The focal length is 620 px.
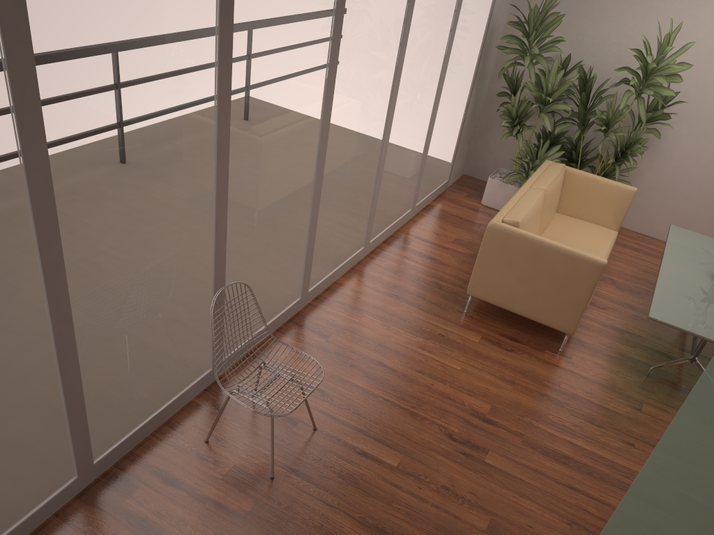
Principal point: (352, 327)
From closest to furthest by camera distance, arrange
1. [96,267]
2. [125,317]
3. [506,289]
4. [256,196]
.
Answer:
[96,267] < [125,317] < [256,196] < [506,289]

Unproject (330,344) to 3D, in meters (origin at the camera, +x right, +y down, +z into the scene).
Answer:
(-0.16, 0.12, 4.33)

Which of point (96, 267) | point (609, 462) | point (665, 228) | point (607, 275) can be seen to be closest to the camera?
point (96, 267)

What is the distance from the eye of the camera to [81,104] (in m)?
2.17

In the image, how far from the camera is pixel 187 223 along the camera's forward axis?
2.98 m

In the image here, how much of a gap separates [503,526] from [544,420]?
972mm

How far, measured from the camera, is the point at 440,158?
6.25 m

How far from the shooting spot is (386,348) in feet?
14.4

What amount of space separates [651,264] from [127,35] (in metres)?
5.49

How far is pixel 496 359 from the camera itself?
449cm

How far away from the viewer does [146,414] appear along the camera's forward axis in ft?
10.9

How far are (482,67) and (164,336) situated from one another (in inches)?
187

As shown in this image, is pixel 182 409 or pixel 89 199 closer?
pixel 89 199

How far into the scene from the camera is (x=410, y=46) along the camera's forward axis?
449 centimetres

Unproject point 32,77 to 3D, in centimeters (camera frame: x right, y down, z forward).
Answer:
(-102, -80, 196)

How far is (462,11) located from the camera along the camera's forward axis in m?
5.16

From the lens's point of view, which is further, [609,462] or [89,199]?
[609,462]

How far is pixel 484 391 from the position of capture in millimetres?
4173

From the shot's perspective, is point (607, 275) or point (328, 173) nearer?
point (328, 173)

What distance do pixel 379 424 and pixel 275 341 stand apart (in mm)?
995

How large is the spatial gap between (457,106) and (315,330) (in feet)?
10.00

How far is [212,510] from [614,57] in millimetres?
5729

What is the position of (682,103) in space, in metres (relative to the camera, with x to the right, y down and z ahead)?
(3.22, -2.18, 6.00)
